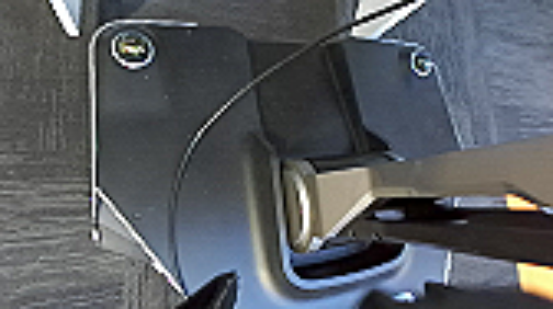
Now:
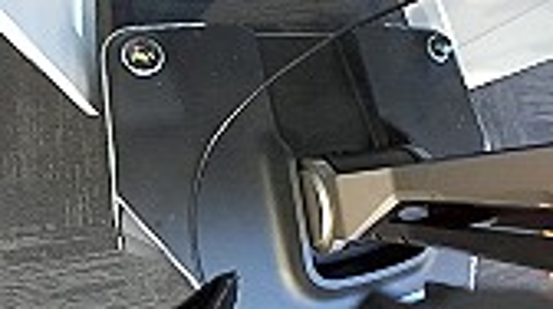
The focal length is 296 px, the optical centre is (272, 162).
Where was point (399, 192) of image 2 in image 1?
[376, 189]
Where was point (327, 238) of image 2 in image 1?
[304, 238]
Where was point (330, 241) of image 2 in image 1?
[308, 241]
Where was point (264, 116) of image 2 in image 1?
[250, 117]
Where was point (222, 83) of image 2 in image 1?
[210, 82]
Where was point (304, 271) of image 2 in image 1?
[281, 270]
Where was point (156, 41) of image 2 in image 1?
[146, 34]
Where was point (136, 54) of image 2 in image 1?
[126, 47]
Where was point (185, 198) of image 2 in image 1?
[166, 192]
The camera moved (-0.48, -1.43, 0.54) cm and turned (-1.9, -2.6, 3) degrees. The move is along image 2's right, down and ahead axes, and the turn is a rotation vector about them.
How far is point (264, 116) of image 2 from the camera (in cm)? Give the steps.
Same point in image 1: (250, 117)
Lens distortion: small
Corrected for the turn = (250, 117) rotated by (1.9, 2.6, -3) degrees = (261, 108)
Shift in y = 108 - 116 = -8 px, too small to triangulate
Depth by eye: about 44.4 cm
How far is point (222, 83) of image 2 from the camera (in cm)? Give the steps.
Same point in image 1: (210, 82)
Lens distortion: small
Corrected for the turn = (210, 82) rotated by (1.9, 2.6, -3) degrees = (219, 75)
Shift in y = 75 - 83 = -8 px, too small to triangulate
Depth by eye: about 43.8 cm
